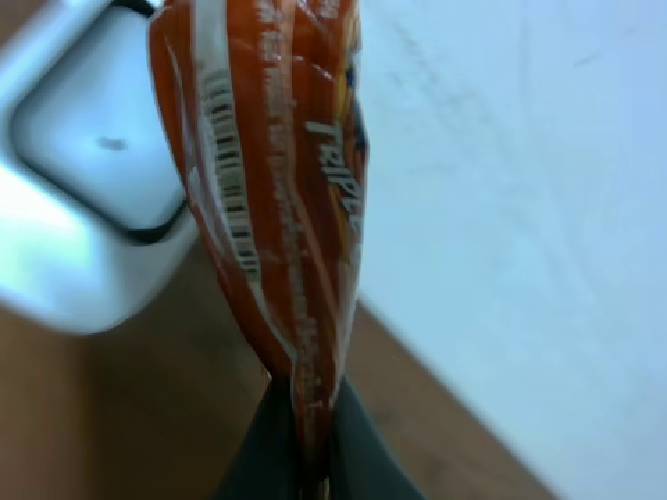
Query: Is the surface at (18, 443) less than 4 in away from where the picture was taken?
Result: No.
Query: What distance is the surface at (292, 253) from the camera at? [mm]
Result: Around 72 mm.
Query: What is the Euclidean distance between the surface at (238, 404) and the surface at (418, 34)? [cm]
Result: Around 21.3 cm.
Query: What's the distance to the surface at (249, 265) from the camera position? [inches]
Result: Around 2.9 in.
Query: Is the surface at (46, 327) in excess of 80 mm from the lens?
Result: Yes.
